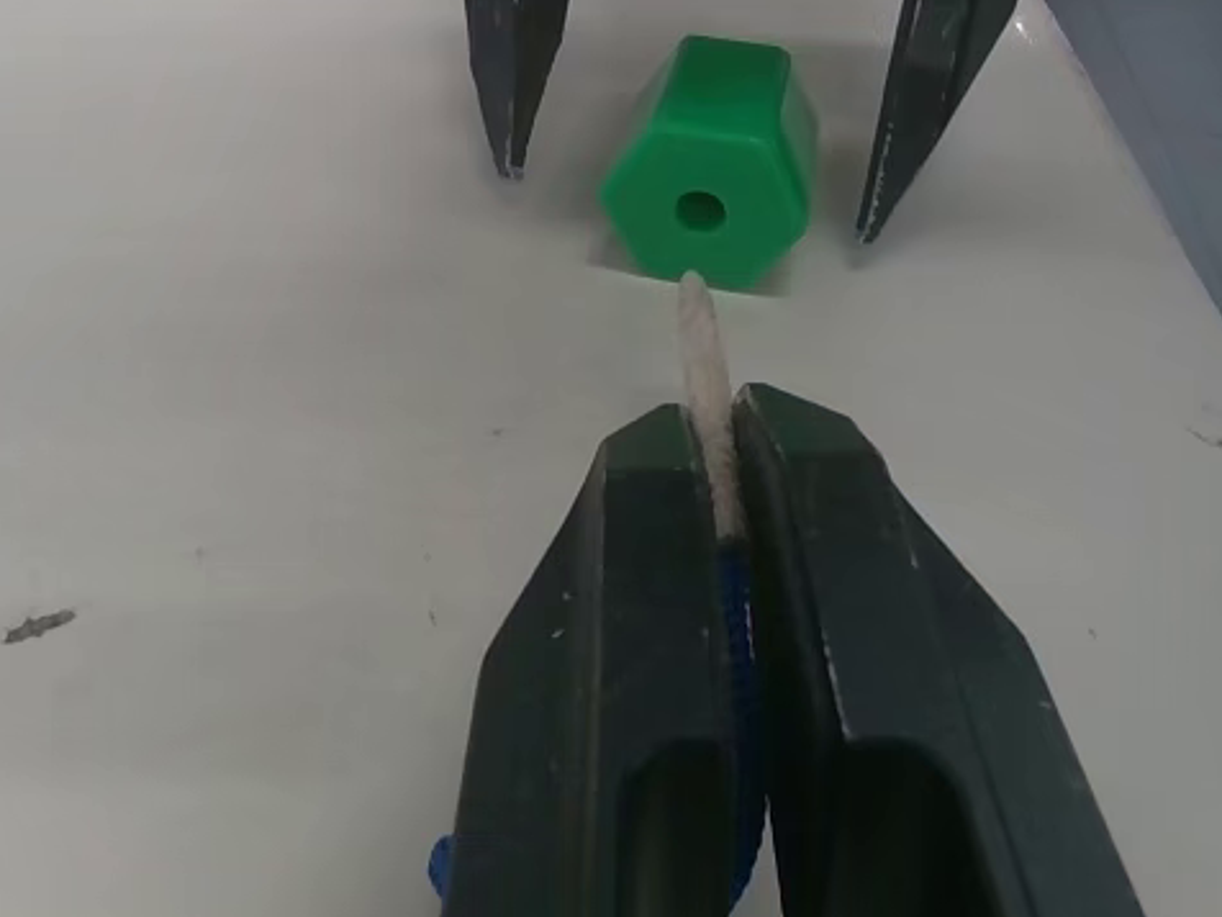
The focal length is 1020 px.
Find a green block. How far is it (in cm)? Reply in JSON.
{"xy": [709, 186], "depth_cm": 14.8}
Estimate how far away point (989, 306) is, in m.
0.16
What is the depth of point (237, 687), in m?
0.11
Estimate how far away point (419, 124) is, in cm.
18.5
